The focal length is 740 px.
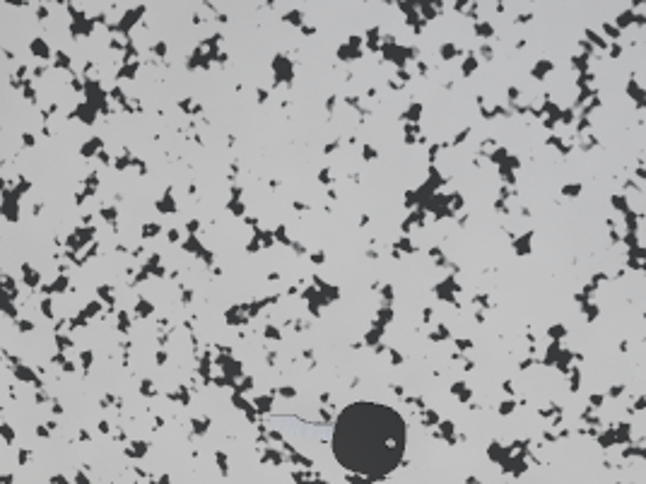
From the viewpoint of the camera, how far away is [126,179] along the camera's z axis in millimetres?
285

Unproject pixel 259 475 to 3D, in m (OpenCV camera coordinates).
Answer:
(-0.025, 0.091, 0.285)

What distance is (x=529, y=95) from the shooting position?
10.36 inches

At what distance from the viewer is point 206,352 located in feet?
0.934

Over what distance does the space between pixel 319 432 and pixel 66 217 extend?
12.8 cm

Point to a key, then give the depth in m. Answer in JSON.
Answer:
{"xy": [355, 437], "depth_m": 0.275}

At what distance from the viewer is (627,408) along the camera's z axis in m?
0.264

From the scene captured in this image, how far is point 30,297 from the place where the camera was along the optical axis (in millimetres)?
294

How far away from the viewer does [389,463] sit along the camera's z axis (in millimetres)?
274

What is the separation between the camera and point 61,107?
0.287m

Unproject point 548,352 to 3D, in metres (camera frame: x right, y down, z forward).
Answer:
(0.082, 0.040, 0.267)

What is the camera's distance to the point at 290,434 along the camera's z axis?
282 millimetres
